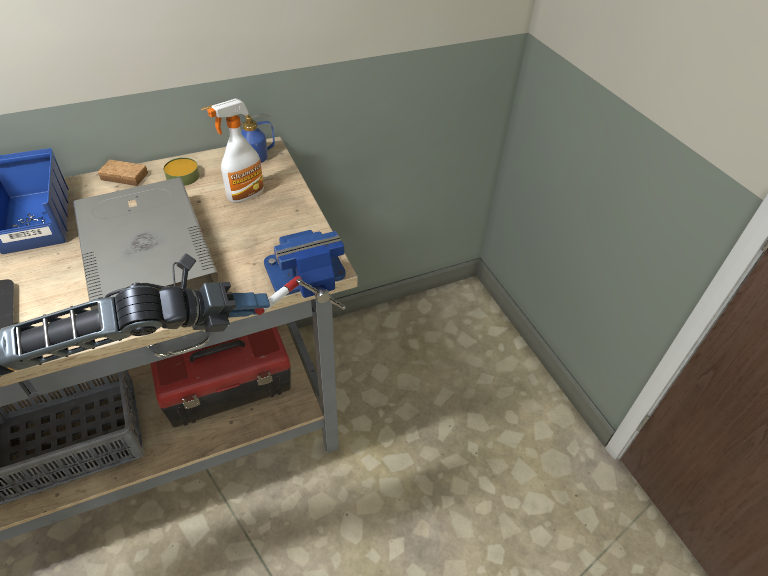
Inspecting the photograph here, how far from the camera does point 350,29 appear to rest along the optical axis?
5.303 ft

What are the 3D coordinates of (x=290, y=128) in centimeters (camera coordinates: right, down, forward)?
(-28.6, -48.8, 175.4)

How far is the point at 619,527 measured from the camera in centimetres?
186.1

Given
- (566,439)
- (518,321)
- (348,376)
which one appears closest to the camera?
(566,439)

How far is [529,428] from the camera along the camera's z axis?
6.894 feet

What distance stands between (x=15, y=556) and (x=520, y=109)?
216.7 centimetres

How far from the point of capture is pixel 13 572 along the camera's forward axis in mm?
1706

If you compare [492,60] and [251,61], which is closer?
[251,61]

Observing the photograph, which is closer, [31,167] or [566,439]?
[31,167]

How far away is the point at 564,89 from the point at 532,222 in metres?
0.513

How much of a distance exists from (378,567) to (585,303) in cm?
108.9

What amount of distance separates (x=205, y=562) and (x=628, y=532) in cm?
133.7

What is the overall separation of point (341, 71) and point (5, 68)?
84.7 centimetres

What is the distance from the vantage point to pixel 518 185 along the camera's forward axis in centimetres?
214.9

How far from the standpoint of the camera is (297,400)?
186.5cm

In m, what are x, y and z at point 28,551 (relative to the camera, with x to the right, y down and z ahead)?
(-1.084, 0.804, 1.748)

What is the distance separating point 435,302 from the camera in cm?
251.9

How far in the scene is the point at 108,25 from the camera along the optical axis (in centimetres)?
137.0

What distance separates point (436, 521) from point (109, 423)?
3.534ft

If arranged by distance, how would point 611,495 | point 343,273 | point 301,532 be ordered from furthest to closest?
1. point 611,495
2. point 301,532
3. point 343,273

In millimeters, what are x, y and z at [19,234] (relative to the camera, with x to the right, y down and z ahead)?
(-844, -124, 1328)

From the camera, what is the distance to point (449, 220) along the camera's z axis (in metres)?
2.332

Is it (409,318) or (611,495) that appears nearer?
(611,495)
